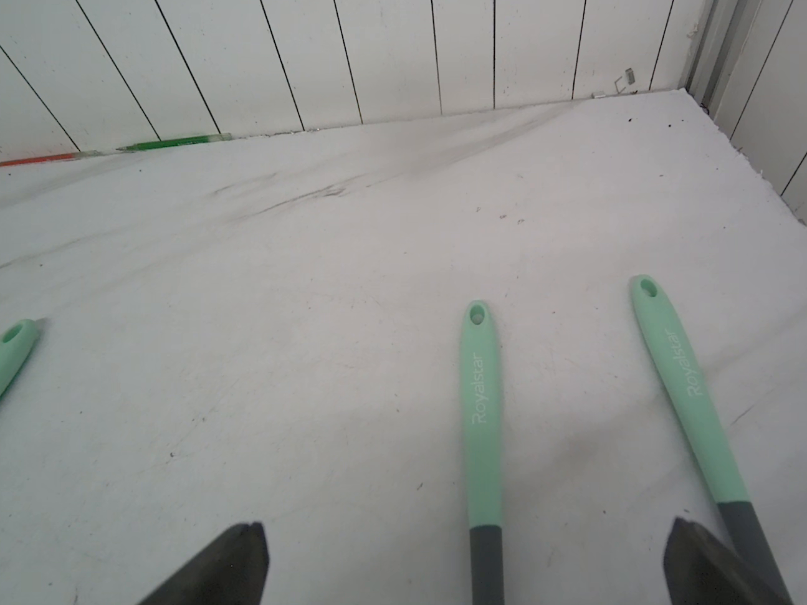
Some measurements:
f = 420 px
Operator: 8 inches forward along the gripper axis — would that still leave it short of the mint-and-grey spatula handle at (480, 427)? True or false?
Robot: False.
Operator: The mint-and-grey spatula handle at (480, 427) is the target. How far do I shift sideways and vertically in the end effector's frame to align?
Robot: Right 0.2 inches / down 1.5 inches.
